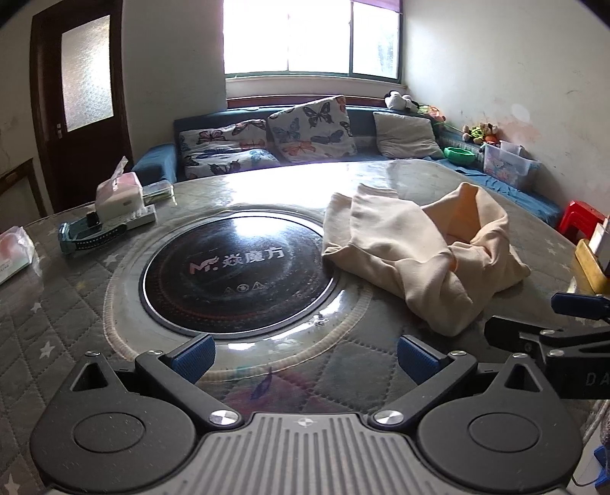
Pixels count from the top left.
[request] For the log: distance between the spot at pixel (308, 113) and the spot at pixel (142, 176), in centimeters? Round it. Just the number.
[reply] 127
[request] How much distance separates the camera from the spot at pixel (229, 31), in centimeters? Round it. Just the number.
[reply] 197
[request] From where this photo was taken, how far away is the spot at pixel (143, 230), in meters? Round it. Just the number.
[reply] 0.39
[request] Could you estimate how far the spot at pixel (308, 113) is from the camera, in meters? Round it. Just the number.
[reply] 1.86
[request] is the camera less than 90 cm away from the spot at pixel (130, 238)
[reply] yes
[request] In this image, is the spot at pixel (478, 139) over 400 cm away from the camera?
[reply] no
